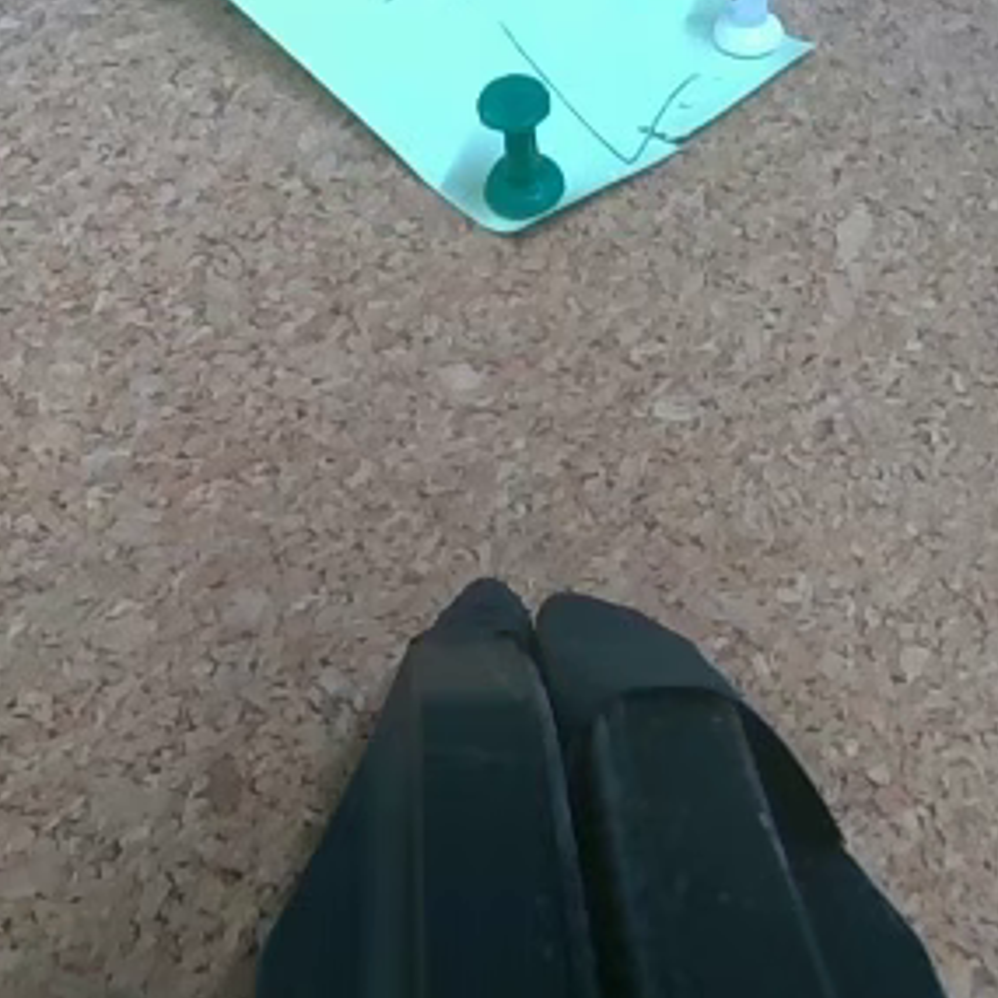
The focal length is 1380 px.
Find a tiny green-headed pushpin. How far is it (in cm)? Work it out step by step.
Position in the image: (513, 106)
Opposite edges: (514, 74), (526, 217)
Size in pixels = √((526 − 514)² + (217 − 74)²) = 144 px
Physical size ≈ 1.4 cm
Depth = focal length × physical size / size in pixels = 1380 × 1.4 / 144 = 13.4 cm
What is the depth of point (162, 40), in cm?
14.5
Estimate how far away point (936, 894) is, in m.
0.099
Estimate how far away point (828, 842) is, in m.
0.075
